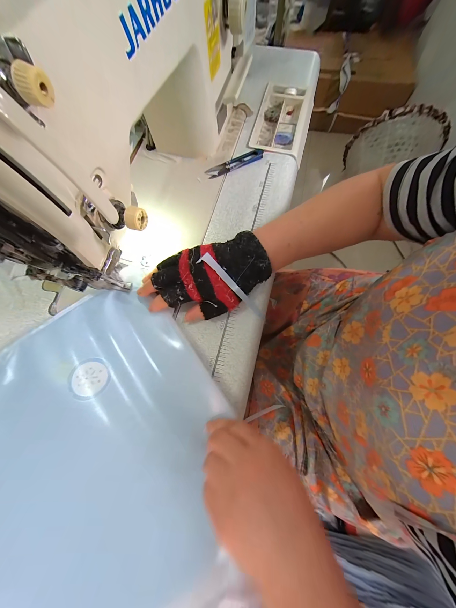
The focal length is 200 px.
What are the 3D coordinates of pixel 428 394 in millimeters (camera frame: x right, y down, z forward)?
(163, 73, 163)

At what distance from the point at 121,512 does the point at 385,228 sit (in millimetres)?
479

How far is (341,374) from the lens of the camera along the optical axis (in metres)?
0.28

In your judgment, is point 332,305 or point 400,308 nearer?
point 400,308

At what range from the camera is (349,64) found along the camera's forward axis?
1119mm

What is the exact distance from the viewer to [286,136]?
38.0 centimetres

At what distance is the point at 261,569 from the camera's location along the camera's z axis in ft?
0.45

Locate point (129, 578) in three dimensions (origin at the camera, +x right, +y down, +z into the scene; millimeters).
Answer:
(-100, 277, 203)

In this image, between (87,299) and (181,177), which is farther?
(181,177)

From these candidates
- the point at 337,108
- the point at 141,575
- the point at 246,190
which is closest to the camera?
the point at 141,575

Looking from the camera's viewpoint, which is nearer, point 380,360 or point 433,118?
point 380,360

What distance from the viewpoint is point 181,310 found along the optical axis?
0.920 ft

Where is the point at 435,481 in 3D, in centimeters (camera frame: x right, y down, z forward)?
(15.2, 13.0, 14.8)

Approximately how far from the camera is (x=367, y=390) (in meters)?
0.22

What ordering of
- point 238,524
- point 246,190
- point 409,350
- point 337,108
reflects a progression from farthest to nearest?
point 337,108
point 246,190
point 409,350
point 238,524

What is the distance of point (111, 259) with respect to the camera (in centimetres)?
22.1

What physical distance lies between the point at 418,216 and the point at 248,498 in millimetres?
322

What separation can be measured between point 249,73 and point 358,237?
1.418 ft

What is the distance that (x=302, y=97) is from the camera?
40.0 centimetres

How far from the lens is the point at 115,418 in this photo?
0.24 m

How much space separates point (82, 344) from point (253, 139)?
1.434 feet

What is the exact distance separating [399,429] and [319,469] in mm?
228

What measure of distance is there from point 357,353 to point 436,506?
0.451 feet
